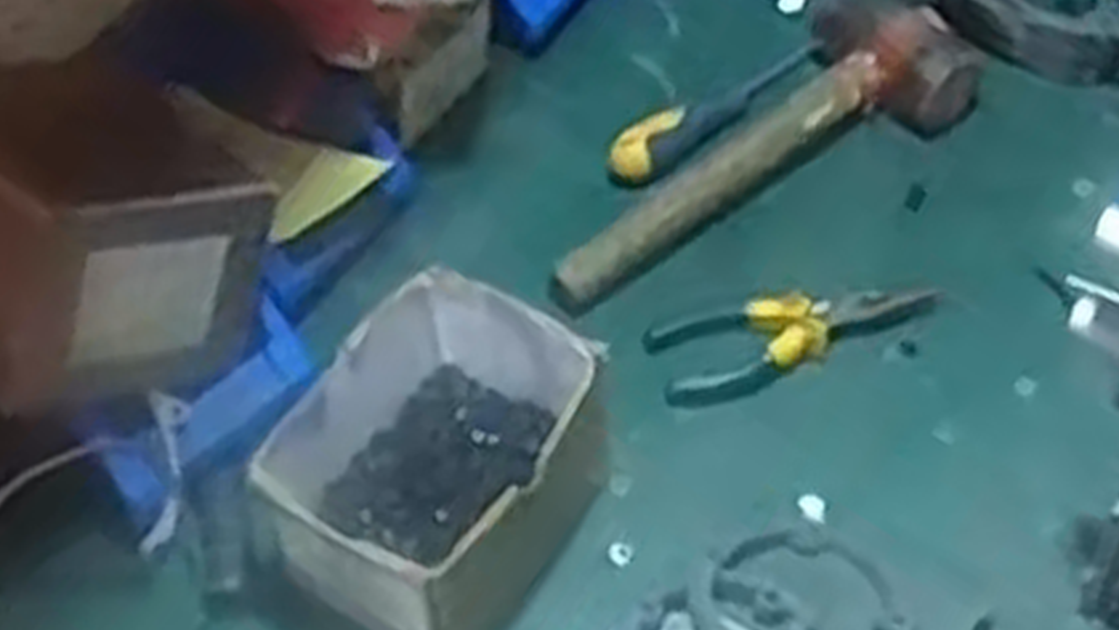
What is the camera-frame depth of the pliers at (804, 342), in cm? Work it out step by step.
Edge pixels: (668, 386), (937, 304)
True size parallel to the image plane ~ 14.8 cm
Apparent size = sqrt((937 - 668)**2 + (386 - 304)**2) = 281 px
Focal length ~ 1770 px
Depth = focal length * true size / apparent size = 1770 * 14.8 / 281 = 93.2 cm
